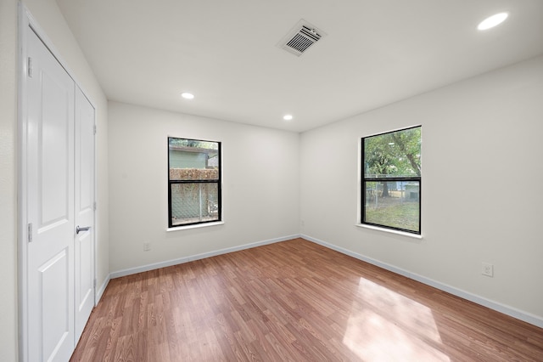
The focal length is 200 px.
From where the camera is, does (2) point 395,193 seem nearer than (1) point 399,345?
No

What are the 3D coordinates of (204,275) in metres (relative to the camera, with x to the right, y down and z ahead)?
(-0.95, 1.35, 2.90)

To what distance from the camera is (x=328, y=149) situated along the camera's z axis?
13.4ft

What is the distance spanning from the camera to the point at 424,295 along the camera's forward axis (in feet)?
7.87

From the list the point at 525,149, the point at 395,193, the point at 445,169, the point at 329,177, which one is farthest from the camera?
the point at 329,177

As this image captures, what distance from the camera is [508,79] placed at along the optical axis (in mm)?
2066

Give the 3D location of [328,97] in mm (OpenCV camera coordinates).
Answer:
(801, -1169, 2836)

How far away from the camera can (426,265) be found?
2662mm

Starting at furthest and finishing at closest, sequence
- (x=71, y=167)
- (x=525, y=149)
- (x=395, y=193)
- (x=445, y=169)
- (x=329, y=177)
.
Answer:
(x=329, y=177) > (x=395, y=193) > (x=445, y=169) > (x=525, y=149) > (x=71, y=167)

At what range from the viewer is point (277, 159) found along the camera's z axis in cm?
448

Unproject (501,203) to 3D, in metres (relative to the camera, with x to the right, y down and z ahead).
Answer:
(2.40, 0.23, 2.12)

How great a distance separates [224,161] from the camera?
12.3ft

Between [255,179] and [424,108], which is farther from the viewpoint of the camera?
[255,179]

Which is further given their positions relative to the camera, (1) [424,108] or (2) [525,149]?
(1) [424,108]

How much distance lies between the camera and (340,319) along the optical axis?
1999 millimetres

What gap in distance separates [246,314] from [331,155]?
3061 mm

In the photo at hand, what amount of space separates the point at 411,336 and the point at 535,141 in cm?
217

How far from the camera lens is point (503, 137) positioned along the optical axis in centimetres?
210

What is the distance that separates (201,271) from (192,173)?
62.9 inches

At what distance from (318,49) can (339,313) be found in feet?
8.41

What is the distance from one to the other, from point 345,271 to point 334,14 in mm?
3057

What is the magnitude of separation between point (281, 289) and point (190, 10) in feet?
9.39

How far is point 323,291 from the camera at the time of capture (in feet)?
8.13
